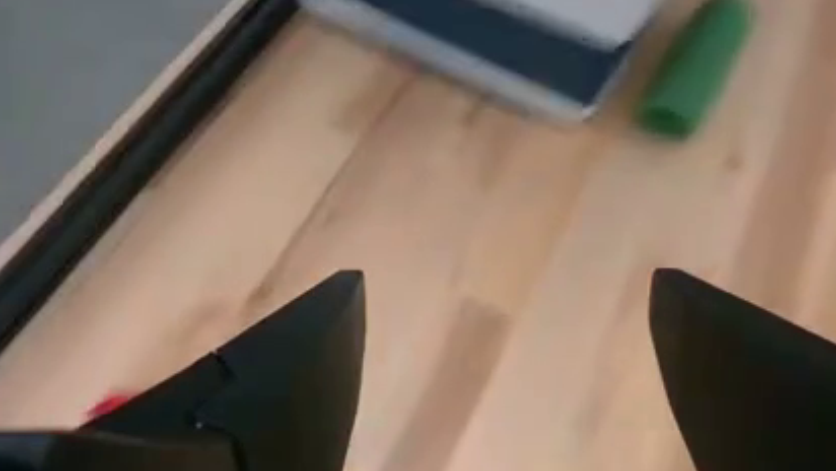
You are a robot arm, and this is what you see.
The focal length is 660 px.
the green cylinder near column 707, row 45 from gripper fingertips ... 14 inches
